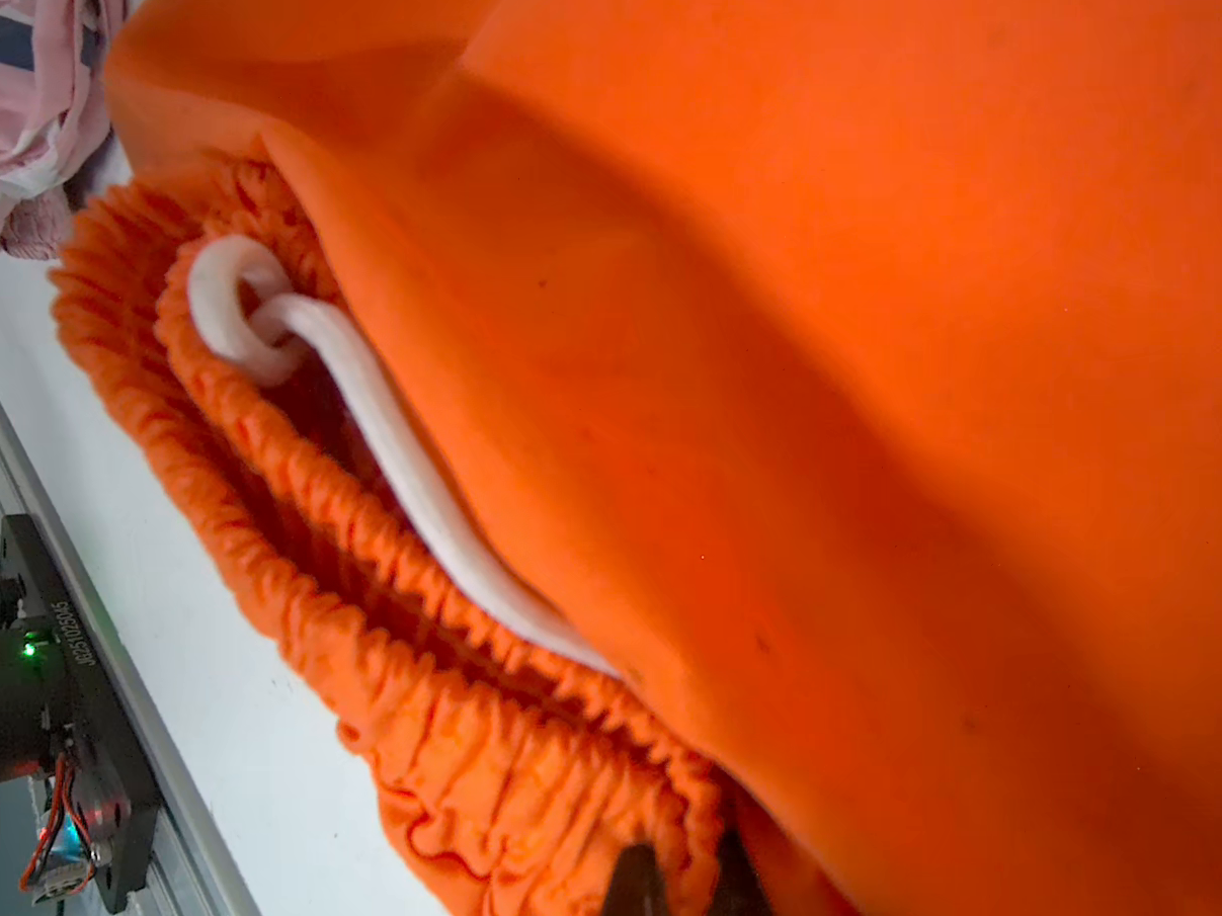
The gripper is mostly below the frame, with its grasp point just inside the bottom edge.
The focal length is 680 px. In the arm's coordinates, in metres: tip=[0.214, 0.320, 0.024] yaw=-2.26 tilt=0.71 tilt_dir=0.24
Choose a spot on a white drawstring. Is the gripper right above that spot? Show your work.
White drawstring: at (248, 344)
Spot straight below the gripper: (668, 884)
Offset right in the picture ≈ -0.050 m
Offset up in the picture ≈ 0.070 m
Picture right, in the arm's axes = (cos(yaw), sin(yaw)) = (cos(-2.26), sin(-2.26)) = (-0.636, -0.772)
Picture up, in the arm's axes = (-sin(yaw), cos(yaw)) = (0.772, -0.636)
Move = offset right × picture right + offset up × picture up = -0.050 × (-0.636, -0.772) + 0.070 × (0.772, -0.636) = (0.086, -0.006) m
Goal = tip + move = (0.214, 0.320) + (0.086, -0.006) = (0.300, 0.314) m
Length of the move = √(0.086² + (-0.006)²) = 0.086 m
Lined up (within 0.02 m)? 0.086 ≥ 0.02, so no
